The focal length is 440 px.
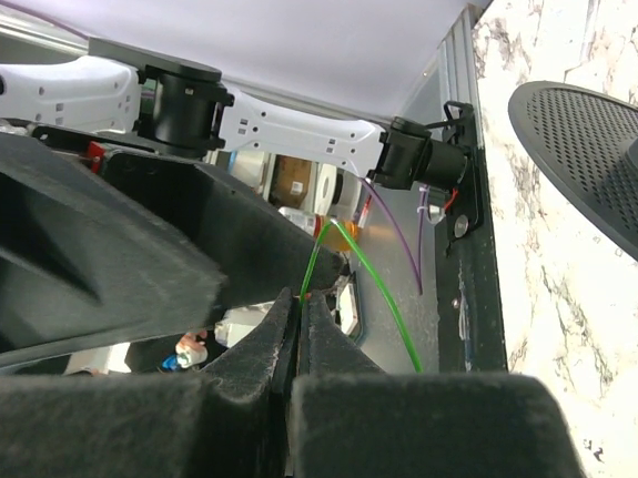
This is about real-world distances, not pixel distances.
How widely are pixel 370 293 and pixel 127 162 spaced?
73.8 centimetres

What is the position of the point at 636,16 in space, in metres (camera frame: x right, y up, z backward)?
(0.279, 0.196, -0.373)

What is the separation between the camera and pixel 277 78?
0.867 metres

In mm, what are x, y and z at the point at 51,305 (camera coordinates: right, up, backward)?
(-68, -17, -111)

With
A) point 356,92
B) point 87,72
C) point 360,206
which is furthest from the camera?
point 360,206

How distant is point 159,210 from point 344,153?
0.366 m

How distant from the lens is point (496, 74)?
1.876 ft

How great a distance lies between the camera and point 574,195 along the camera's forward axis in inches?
5.77

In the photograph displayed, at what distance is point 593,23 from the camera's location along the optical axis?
0.415 m

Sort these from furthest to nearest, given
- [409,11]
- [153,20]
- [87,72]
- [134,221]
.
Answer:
[153,20] → [409,11] → [87,72] → [134,221]

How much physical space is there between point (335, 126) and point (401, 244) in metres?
0.320

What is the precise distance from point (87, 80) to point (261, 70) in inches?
21.55

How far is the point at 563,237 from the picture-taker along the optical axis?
1.328 ft

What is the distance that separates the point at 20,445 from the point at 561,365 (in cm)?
42.8

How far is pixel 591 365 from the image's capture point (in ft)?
1.140

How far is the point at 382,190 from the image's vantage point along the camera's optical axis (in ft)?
3.003

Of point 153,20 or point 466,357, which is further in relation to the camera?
point 153,20

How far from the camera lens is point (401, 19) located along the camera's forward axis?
72.6 cm

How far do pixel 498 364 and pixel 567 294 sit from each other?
11.5cm

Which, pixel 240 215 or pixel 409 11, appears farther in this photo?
pixel 409 11

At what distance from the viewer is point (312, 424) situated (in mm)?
31

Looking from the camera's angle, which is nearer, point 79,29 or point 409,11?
point 409,11

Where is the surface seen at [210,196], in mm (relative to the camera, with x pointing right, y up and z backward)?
(-42, 17, -171)
